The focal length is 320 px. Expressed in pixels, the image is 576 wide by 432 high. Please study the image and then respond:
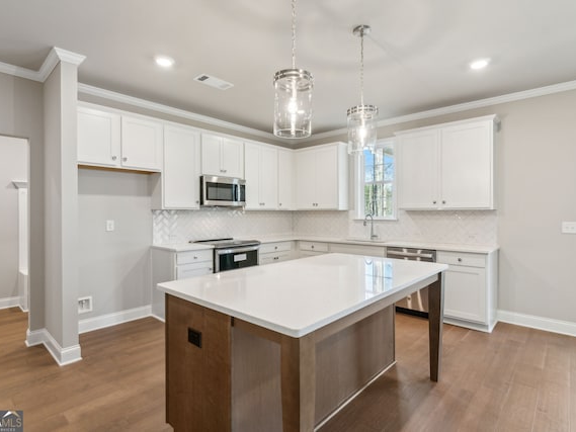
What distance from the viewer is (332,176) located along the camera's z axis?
515cm

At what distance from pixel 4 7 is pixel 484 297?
4.89m

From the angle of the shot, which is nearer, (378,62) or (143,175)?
(378,62)

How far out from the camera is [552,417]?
7.00 ft

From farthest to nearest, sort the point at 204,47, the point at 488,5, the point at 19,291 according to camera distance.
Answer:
the point at 19,291 → the point at 204,47 → the point at 488,5

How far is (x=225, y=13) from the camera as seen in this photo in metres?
2.25

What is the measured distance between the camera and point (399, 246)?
162 inches

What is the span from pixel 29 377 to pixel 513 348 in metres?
4.32

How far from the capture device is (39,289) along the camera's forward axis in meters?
3.24

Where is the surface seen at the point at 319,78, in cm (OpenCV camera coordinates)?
(33, -145, 341)

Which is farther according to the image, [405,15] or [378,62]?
[378,62]

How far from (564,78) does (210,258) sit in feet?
14.3

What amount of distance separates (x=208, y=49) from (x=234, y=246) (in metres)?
2.34

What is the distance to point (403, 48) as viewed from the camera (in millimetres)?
2734

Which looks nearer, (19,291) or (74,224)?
(74,224)

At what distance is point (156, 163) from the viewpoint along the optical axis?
12.5 feet

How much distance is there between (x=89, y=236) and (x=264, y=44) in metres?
2.79

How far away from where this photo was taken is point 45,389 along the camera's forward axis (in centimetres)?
239

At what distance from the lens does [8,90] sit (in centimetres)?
301

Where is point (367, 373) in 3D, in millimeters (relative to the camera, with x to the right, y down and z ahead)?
(621, 1227, 2521)

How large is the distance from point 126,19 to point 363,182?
3849 millimetres

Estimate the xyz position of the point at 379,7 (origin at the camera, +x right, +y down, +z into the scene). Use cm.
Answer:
(62, -141, 220)

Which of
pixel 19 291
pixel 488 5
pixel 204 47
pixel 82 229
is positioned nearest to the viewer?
pixel 488 5
